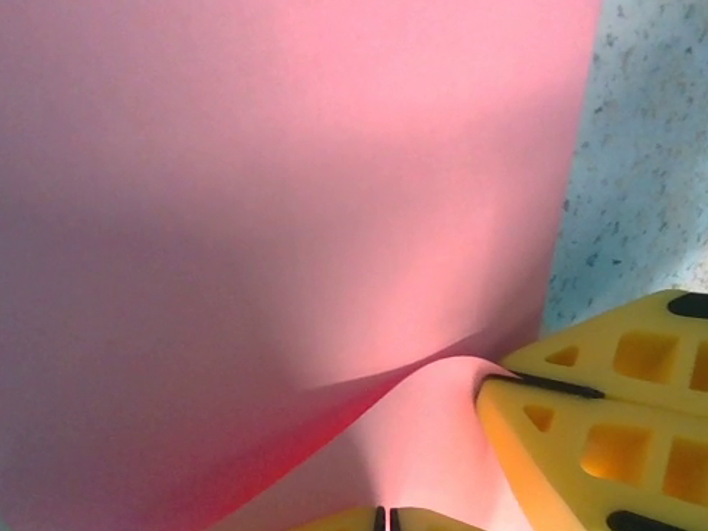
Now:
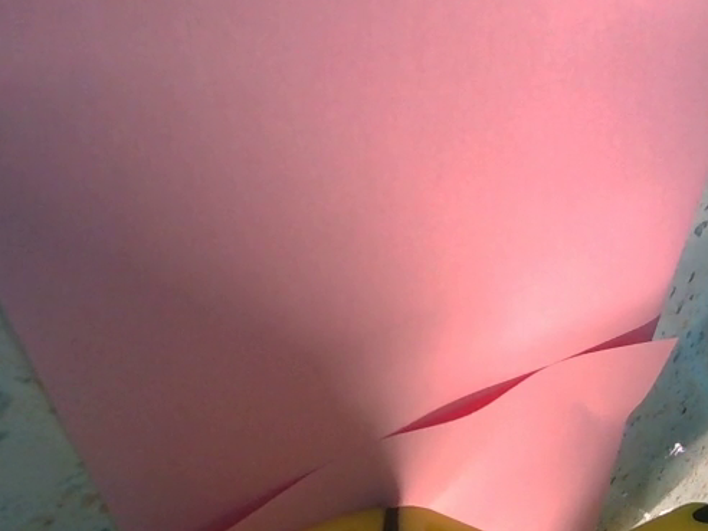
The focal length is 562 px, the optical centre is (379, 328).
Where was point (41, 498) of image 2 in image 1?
out of view
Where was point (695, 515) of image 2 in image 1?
moved
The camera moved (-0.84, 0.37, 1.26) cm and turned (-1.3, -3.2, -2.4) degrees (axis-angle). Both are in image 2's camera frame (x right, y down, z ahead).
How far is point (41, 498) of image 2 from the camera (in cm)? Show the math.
Match in image 1: out of view, so can't triangulate
Depth by eye ≈ 5.7 cm
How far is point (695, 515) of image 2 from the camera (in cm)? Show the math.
Match in image 1: it moved, so can't triangulate
Depth by eye ≈ 14.3 cm
